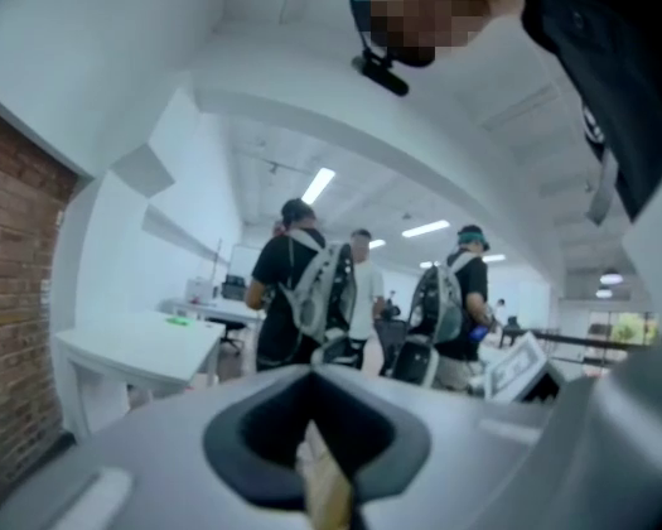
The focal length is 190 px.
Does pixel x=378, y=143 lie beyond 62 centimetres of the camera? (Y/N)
Y.
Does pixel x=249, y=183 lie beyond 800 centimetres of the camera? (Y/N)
N.
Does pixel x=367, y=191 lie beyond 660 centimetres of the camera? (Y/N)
N.
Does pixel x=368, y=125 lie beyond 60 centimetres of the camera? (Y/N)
Y.
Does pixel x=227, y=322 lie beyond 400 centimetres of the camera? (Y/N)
N.
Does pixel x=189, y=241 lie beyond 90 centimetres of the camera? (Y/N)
Y.
